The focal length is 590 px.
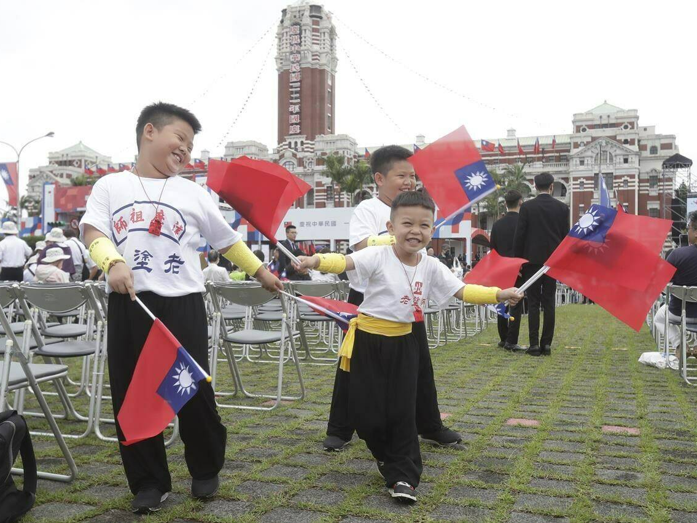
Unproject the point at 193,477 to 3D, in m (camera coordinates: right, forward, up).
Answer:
(-0.75, 2.88, -1.05)

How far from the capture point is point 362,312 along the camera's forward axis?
322cm

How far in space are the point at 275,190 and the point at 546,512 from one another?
211 centimetres

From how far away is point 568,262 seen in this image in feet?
11.0

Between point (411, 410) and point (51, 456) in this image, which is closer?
point (411, 410)

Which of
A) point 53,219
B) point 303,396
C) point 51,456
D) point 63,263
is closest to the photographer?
point 51,456

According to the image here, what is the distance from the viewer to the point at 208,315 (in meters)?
6.78

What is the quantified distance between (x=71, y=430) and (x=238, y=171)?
7.97 feet

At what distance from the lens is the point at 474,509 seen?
8.98ft

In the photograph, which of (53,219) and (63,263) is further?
(53,219)

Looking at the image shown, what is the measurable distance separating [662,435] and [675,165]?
6121 centimetres

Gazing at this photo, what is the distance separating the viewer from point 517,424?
423cm

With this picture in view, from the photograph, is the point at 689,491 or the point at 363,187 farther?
the point at 363,187

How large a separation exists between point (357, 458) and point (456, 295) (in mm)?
1165

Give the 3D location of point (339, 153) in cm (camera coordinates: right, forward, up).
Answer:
(-99, 6834, 1245)

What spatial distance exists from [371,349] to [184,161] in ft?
4.46

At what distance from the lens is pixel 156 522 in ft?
8.56

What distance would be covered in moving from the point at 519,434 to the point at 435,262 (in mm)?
1496

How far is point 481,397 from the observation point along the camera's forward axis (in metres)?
5.12

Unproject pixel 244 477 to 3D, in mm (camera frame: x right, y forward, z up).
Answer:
(-559, 3170, -1157)

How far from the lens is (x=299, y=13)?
7382 cm

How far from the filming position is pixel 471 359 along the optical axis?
24.1 ft

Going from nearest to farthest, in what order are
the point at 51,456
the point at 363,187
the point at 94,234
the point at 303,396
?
the point at 94,234 → the point at 51,456 → the point at 303,396 → the point at 363,187
